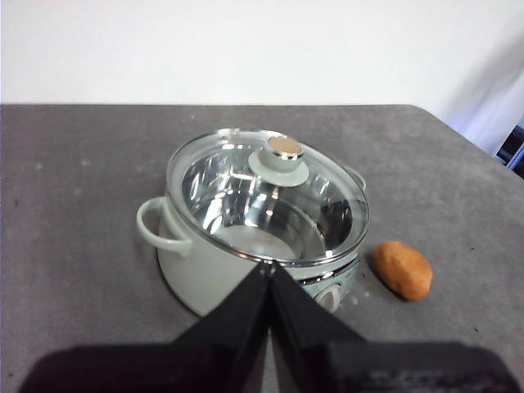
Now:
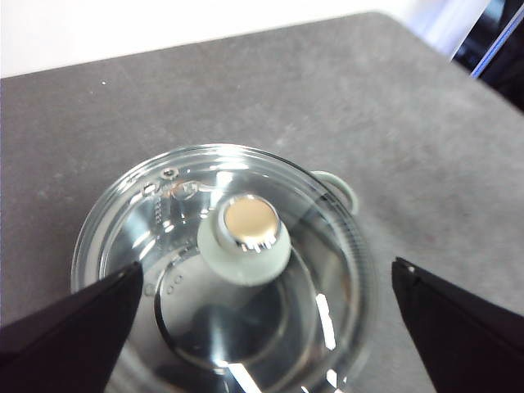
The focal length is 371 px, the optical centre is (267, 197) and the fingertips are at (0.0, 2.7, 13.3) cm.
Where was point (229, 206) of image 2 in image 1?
[272, 138]
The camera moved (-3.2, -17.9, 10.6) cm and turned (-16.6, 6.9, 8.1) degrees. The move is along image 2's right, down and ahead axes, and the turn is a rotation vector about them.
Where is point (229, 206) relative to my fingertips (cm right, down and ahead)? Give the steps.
Same point in image 1: (272, 138)
Lens distortion: small
Without the rotation = (272, 138) rotated by (16.6, -6.9, -8.1) degrees = (208, 22)
Shift in y = 22 - 206 = -184 px
Pixels from centre = 22 - 197 = -175 px
Depth = (focal length · move down - pixels from centre · move ahead) / shift = (371 · (-17.9) - (-175) · 10.6) / (-184) = (-6640.9 - (-1855)) / (-184) = -4785.9 / (-184) = 26.0 cm
Right of the camera = (x - centre x) · depth / focal length = (229 - 267) · 26.0 / 371 = -2.7 cm
Down from the camera = (y - centre y) · depth / focal length = (206 - 197) · 26.0 / 371 = 0.6 cm
Offset = (right, down, depth) - fingertips = (-2.7, 0.6, 26.0) - (0.0, 2.7, 13.3) = (-2.7, -2.1, 12.7) cm
Is that point where the fingertips would close? no
